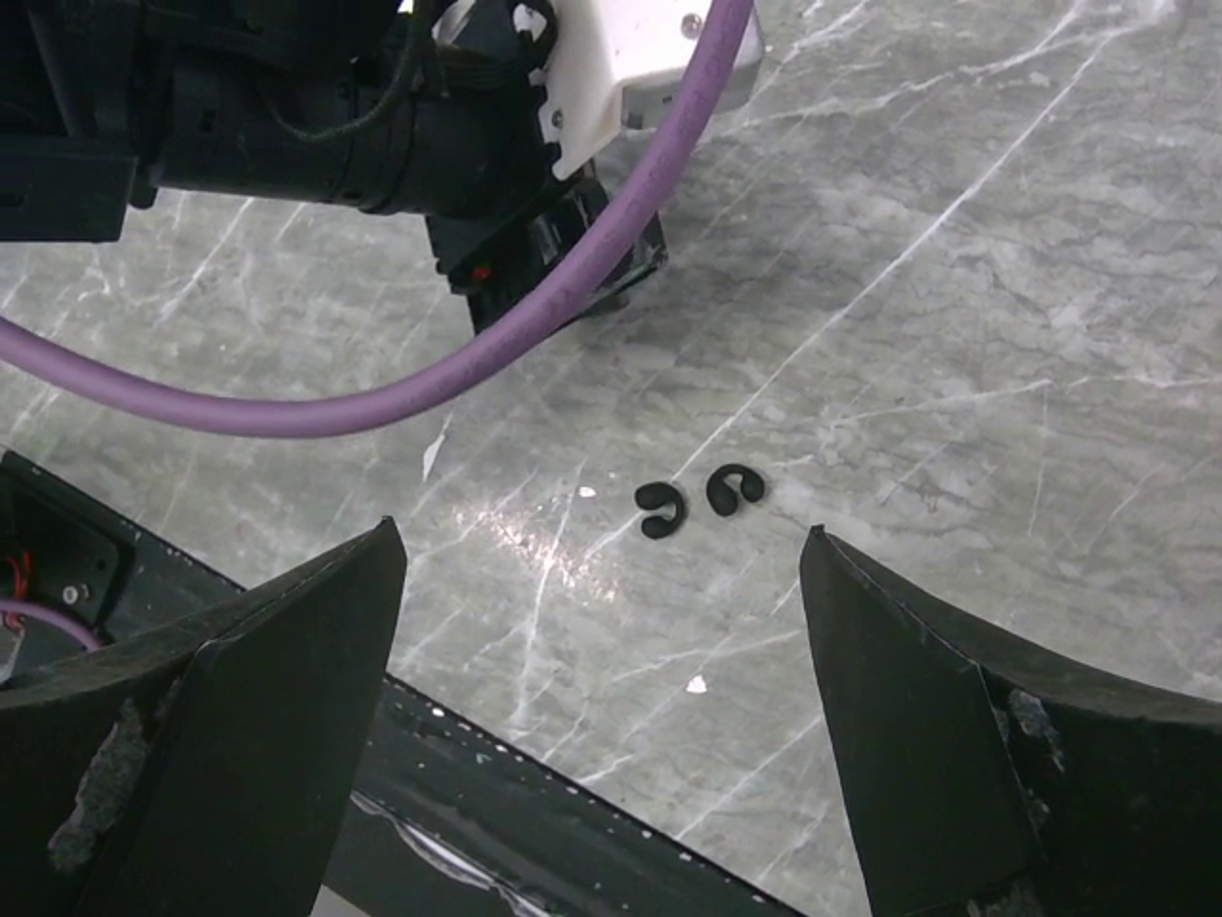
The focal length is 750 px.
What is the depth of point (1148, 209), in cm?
31.7
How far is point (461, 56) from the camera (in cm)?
24.2
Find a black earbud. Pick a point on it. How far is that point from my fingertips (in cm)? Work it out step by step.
Where the fingertips would meet: at (598, 548), depth: about 14.9 cm
Black earbud: at (722, 501), depth: about 35.0 cm
Forward = object depth - fingertip depth = 35.0 - 14.9 = 20.1 cm
Right of the fingertips: about 5.1 cm
Down from the fingertips: about 0.3 cm
Distance = sqrt(forward^2 + right^2 + down^2) = sqrt(20.1^2 + 5.1^2 + 0.3^2) = 20.7 cm
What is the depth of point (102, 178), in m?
0.18
